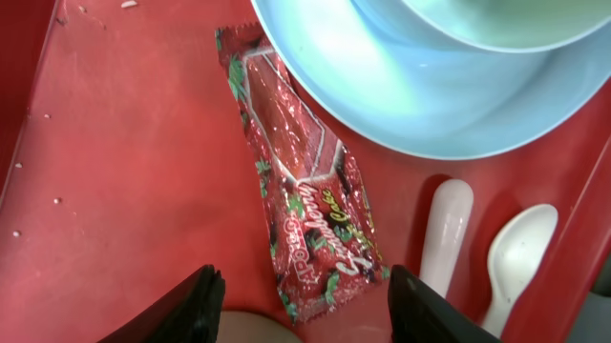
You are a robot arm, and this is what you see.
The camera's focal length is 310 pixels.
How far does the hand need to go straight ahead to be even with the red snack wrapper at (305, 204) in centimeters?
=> ~5.1 centimeters.
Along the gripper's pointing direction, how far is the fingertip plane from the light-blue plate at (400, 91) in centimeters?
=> ~7.7 centimeters.
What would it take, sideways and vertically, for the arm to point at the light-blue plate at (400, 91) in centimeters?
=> 4.6 centimeters to the right, 4.3 centimeters up.
